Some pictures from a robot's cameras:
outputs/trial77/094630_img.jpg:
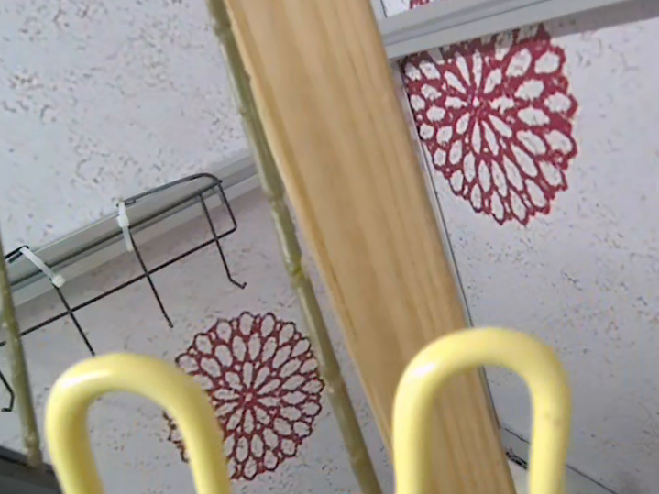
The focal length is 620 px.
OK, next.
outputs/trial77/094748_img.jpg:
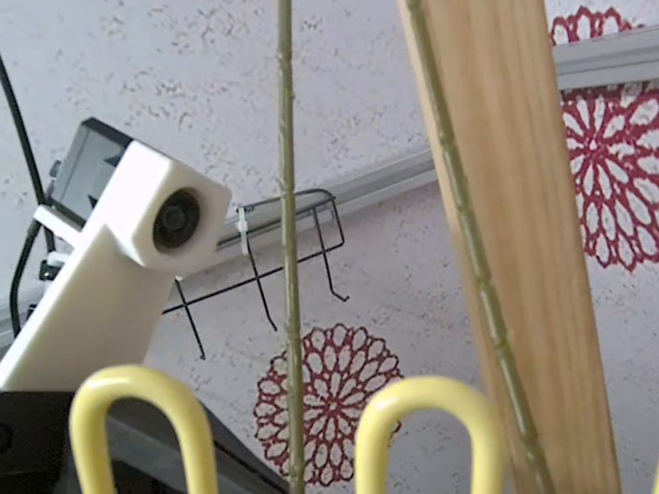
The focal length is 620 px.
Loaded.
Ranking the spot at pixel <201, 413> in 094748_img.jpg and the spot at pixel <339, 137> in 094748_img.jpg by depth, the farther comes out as the spot at pixel <339, 137> in 094748_img.jpg.
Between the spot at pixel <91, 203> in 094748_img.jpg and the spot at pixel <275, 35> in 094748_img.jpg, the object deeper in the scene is the spot at pixel <275, 35> in 094748_img.jpg.
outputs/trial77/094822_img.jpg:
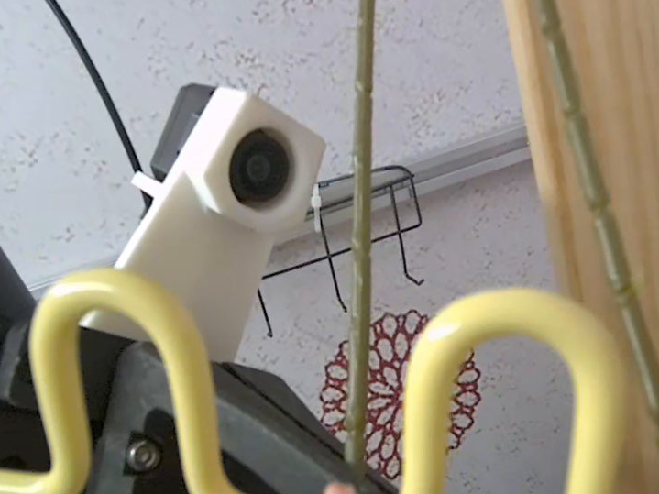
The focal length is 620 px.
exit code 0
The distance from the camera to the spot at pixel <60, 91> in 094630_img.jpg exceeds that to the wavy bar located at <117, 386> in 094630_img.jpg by 0.441 m.
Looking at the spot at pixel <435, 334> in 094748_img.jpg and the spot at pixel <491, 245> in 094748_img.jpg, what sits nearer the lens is the spot at pixel <491, 245> in 094748_img.jpg.
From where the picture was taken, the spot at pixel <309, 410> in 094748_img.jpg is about 0.631 m away.
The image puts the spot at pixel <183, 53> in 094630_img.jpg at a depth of 0.558 m.
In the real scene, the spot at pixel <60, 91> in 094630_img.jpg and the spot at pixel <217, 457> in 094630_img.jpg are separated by 0.503 m, point to point.
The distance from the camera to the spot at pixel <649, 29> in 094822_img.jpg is 0.200 m.
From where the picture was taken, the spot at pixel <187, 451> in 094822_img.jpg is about 0.101 m away.
